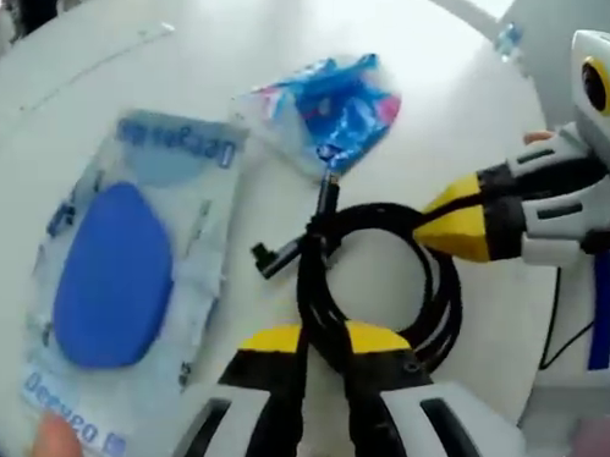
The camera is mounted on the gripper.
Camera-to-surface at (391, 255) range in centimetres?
~16.2 cm.
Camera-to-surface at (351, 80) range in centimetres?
~19.3 cm.
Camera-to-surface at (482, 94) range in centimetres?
~34.9 cm.
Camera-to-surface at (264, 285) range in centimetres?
~13.8 cm.
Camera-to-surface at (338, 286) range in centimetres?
~14.6 cm.
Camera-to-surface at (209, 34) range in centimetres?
~24.2 cm.
